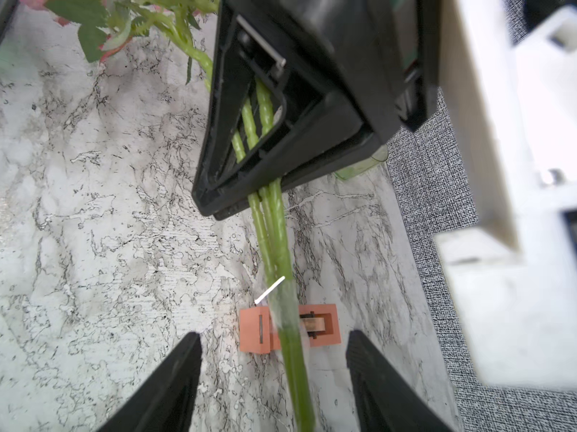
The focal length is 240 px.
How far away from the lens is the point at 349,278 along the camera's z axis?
17.39 inches

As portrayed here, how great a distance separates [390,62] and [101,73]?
0.41m

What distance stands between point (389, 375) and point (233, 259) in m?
0.28

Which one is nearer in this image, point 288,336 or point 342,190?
point 288,336

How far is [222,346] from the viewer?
288mm

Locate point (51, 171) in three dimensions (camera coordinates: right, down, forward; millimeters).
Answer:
(-260, -45, 251)

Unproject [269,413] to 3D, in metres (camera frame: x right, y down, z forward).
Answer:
(-0.023, 0.219, 0.292)

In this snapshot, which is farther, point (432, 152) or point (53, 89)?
point (432, 152)

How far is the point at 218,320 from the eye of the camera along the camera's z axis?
0.29 m

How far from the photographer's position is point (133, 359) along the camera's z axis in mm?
238

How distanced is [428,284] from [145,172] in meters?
0.58

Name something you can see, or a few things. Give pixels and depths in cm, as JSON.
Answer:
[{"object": "orange tape dispenser", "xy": [254, 328], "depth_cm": 27.0}]

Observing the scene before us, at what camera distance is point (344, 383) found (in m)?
0.36

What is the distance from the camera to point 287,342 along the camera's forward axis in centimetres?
9.1

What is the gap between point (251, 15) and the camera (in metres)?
0.08

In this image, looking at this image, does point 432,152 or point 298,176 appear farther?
point 432,152

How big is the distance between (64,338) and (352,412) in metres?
0.36

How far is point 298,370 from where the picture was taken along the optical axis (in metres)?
0.09
